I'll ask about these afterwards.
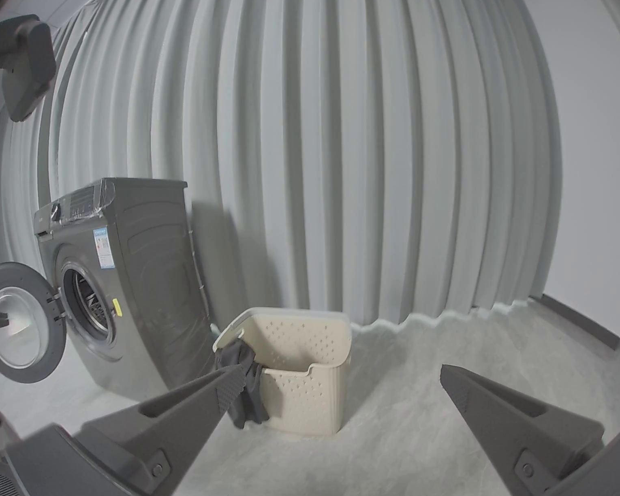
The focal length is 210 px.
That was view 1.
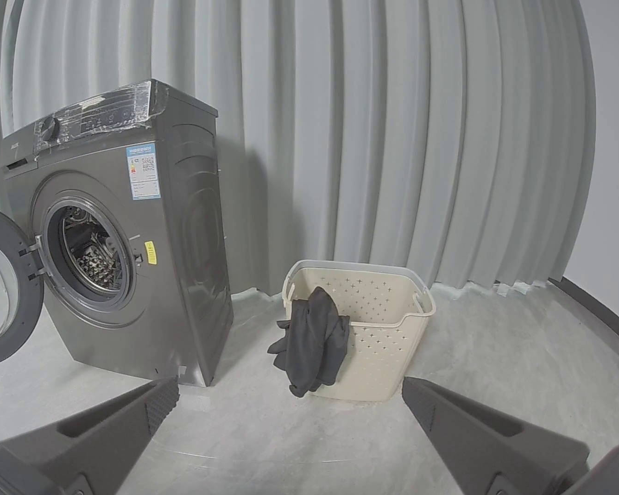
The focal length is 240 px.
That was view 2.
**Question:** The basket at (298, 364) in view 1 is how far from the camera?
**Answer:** 77.3 centimetres

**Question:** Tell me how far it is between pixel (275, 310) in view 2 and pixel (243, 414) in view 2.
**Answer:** 54.6 centimetres

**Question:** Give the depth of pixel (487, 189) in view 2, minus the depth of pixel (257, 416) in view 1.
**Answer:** 57.6 centimetres

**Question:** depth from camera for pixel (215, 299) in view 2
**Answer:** 75.1 centimetres

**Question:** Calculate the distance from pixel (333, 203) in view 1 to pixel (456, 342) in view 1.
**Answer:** 97.5 centimetres

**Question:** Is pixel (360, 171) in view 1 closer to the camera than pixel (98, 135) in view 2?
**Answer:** no

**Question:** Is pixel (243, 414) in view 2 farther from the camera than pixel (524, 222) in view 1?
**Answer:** no

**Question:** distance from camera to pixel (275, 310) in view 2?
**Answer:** 110.4 centimetres

